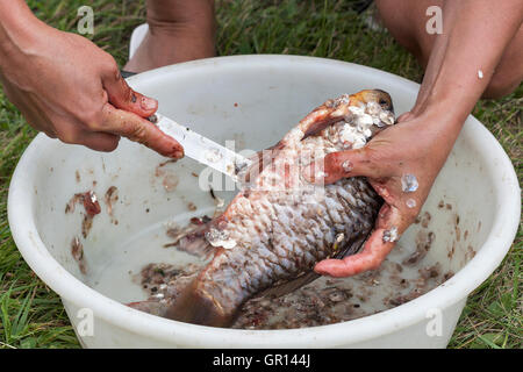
The segment joining the knife @ 202,148 and the spot at 79,254 has a length of 7 inches.
Comparing the spot at 151,186 with the knife, the nearer to the camera is the knife.
In this photo, of the spot at 264,40 and the spot at 12,19, the one closer to the camera is the spot at 12,19.
